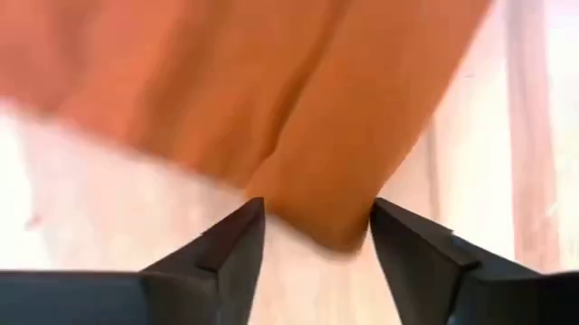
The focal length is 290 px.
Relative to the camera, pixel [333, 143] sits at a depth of 13.7 cm.
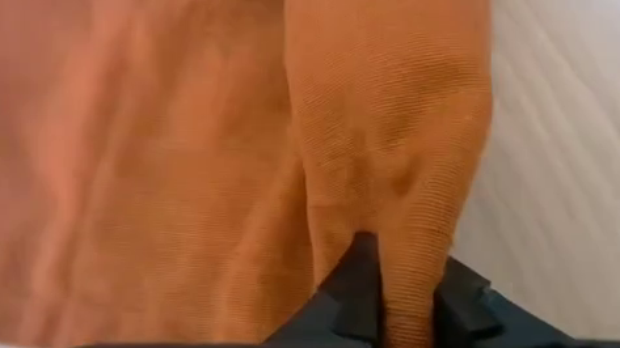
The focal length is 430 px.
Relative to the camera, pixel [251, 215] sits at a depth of 12.2 cm.
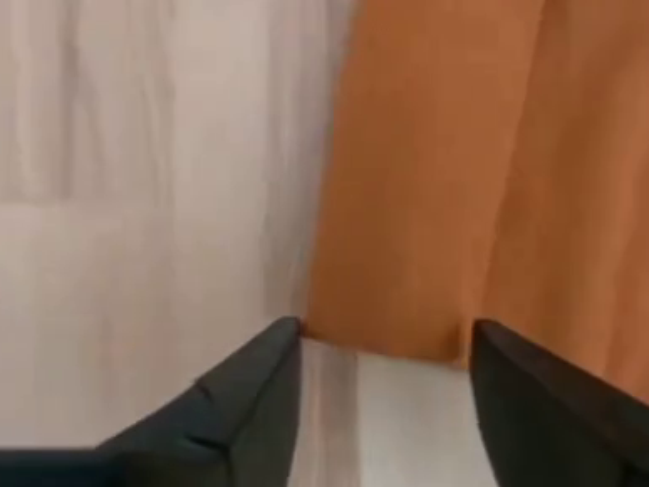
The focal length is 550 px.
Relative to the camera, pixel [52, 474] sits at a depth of 3.5 cm.
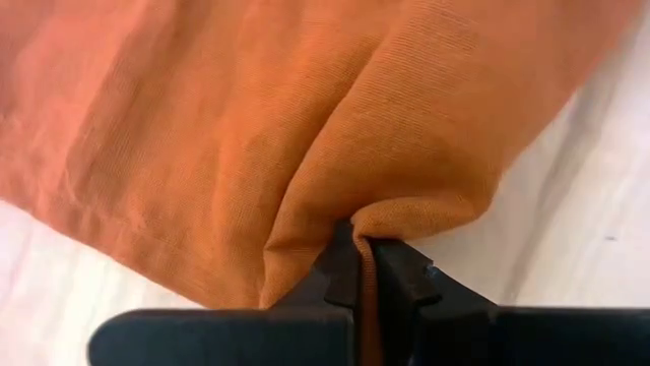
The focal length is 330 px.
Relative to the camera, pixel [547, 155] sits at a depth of 10.3 cm.
